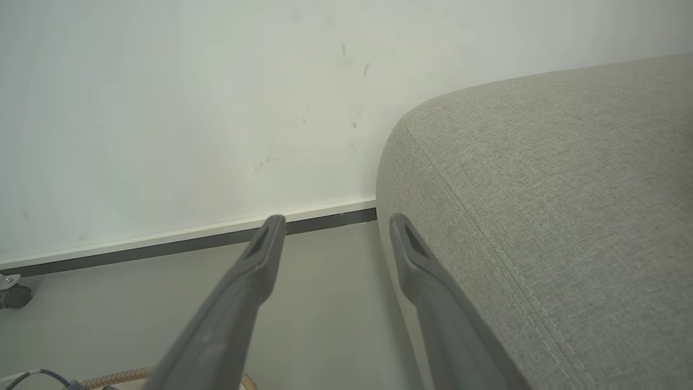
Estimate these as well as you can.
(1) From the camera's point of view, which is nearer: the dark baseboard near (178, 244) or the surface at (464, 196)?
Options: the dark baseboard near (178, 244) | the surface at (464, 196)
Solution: the surface at (464, 196)
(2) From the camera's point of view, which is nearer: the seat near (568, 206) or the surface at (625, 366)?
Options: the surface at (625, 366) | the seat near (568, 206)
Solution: the surface at (625, 366)
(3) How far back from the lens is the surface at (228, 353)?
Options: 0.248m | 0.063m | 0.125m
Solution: 0.063m
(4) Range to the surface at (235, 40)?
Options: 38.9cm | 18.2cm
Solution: 38.9cm
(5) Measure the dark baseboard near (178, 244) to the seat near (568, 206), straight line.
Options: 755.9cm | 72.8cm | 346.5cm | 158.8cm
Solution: 72.8cm
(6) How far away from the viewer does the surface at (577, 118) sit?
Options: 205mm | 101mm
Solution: 205mm
